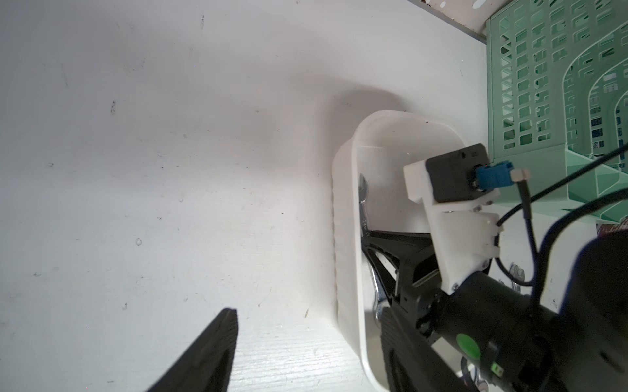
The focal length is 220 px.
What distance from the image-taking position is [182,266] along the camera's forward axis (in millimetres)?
199

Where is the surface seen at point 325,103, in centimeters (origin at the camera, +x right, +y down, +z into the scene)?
(1.9, -10.2, 27.1)

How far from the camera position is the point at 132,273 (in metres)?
0.18

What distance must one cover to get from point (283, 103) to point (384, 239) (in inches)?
6.95

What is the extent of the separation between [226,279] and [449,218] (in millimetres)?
202

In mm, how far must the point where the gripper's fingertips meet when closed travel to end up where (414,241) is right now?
142

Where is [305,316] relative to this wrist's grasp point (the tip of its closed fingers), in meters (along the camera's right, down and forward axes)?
(-0.005, 0.074, 0.139)

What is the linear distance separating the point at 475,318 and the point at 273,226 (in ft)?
0.60

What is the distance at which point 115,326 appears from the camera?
0.18m

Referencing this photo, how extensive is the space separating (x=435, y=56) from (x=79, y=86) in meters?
0.45

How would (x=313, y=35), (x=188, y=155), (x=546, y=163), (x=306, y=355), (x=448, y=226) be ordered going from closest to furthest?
(x=448, y=226)
(x=188, y=155)
(x=306, y=355)
(x=313, y=35)
(x=546, y=163)

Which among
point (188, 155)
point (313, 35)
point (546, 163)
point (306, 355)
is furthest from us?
point (546, 163)

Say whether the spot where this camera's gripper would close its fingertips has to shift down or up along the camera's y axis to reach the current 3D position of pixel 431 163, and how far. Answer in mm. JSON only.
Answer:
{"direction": "up", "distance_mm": 71}

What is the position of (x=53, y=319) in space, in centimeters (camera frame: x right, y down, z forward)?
(-19.4, 9.0, 16.5)

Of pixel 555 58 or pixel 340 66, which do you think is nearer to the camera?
pixel 340 66

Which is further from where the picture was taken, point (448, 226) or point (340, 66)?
point (340, 66)

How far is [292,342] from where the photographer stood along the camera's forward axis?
0.23 metres

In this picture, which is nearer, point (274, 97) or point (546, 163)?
point (274, 97)

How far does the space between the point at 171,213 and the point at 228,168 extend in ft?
0.21

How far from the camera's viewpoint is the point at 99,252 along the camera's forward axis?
17.9 centimetres

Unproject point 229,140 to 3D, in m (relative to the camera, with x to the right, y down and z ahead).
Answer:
(-0.083, -0.049, 0.225)

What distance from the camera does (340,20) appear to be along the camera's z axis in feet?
0.96

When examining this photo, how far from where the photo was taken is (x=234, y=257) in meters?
0.21

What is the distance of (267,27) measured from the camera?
10.00 inches

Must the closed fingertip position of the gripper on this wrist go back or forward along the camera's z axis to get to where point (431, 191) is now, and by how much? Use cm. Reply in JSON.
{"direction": "forward", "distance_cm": 7.9}

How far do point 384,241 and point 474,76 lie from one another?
1.186 ft

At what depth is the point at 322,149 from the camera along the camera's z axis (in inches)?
10.34
